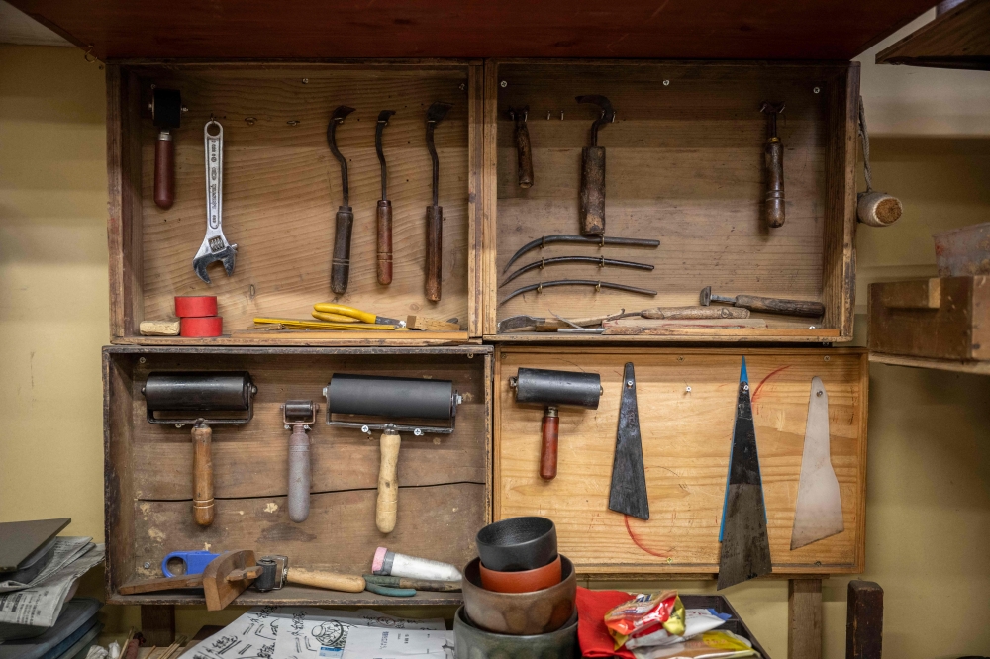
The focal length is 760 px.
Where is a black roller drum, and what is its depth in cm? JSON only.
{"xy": [390, 397], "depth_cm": 91.3}
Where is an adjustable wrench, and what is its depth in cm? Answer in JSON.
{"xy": [214, 208], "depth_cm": 93.9}
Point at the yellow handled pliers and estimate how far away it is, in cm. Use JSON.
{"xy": [350, 315], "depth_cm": 91.0}
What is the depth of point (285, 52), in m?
0.882
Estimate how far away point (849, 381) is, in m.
0.950
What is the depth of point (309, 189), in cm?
96.1
